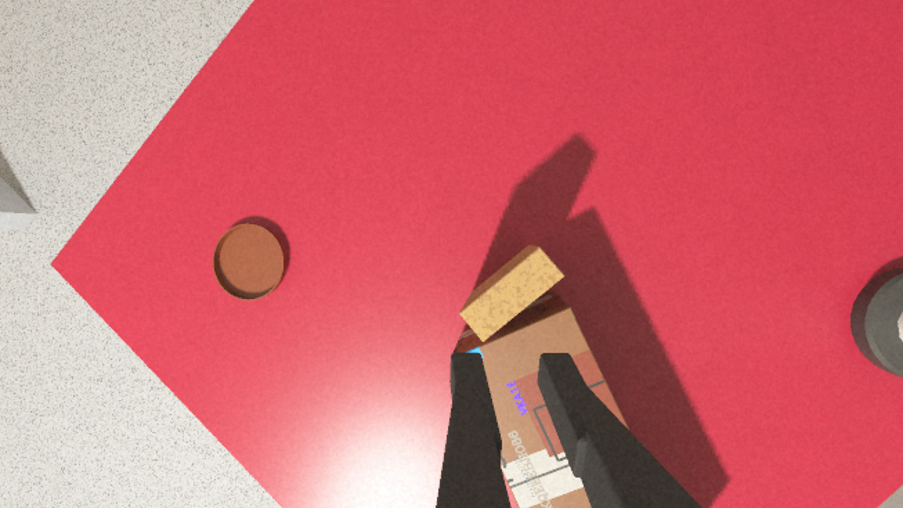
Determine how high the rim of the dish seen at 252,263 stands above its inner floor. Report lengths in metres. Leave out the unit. 0.01
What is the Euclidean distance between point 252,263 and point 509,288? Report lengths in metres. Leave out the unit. 0.29
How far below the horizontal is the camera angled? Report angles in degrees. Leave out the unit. 84
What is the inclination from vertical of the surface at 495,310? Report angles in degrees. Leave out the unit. 90
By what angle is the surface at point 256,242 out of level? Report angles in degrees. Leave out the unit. 0
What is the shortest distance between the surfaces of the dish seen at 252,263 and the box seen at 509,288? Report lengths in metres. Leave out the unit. 0.18
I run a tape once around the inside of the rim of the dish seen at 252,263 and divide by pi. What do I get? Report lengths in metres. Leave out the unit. 0.07
